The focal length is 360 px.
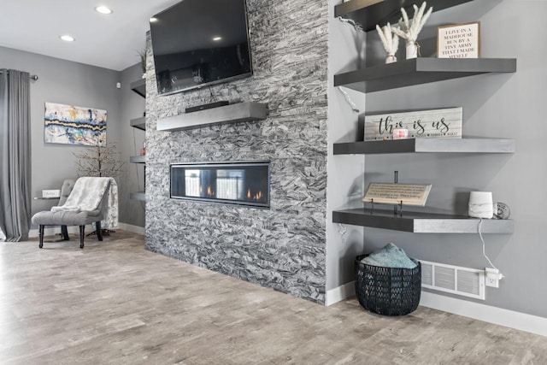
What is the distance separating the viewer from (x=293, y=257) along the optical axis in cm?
255

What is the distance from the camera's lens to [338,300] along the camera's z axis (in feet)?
8.05

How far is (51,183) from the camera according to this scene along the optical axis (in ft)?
16.6

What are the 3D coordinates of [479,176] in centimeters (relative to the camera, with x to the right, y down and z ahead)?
(123, -4, 215)

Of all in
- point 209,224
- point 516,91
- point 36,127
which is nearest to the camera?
point 516,91

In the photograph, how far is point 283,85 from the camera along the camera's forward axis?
2621 mm

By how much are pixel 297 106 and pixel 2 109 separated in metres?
4.18

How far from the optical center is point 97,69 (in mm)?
5488

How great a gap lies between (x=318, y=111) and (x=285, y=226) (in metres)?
0.85

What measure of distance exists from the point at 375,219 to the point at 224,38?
1.83m

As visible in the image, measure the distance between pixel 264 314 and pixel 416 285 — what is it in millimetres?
944

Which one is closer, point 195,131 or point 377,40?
point 377,40

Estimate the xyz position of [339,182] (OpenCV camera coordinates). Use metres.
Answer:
(0.45, 0.00, 2.47)

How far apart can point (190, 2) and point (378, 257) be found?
258cm

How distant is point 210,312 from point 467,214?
168cm

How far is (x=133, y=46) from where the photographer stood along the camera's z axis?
4.61 metres

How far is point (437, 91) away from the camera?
7.57 feet

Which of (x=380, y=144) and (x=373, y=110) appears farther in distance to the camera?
(x=373, y=110)

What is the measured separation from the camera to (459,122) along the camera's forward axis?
7.20 feet

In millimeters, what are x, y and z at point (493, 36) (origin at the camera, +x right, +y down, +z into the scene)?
(1282, -851, 2104)

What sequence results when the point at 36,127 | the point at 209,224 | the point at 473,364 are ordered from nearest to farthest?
the point at 473,364 → the point at 209,224 → the point at 36,127

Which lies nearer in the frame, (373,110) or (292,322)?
(292,322)

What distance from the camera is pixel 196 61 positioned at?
10.5ft
